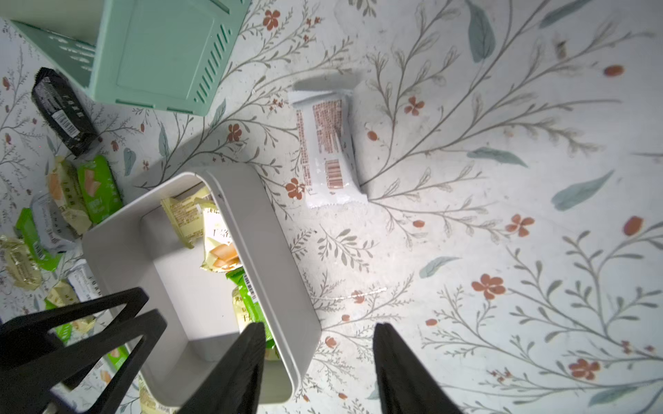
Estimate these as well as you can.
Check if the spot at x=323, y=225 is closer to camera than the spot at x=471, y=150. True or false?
False
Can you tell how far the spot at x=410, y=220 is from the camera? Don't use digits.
Eighteen centimetres
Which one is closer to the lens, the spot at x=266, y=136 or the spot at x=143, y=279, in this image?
The spot at x=266, y=136
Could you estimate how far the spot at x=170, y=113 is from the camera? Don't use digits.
Twenty-four centimetres
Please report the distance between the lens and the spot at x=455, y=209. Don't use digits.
Seventeen centimetres
